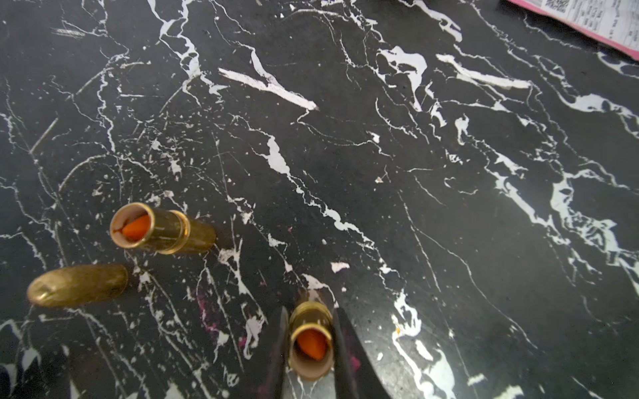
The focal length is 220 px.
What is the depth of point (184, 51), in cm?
17.2
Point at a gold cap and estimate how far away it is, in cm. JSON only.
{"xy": [77, 285], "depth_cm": 10.7}
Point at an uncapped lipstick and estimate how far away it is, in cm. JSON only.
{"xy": [311, 339], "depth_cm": 8.2}
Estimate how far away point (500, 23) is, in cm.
18.4
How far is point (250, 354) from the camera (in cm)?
12.4
